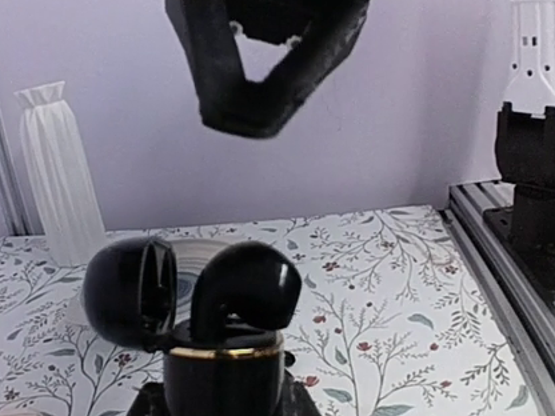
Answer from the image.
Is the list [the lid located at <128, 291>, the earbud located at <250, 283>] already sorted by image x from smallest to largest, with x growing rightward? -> Yes
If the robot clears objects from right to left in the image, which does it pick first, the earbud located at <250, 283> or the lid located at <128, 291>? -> The earbud
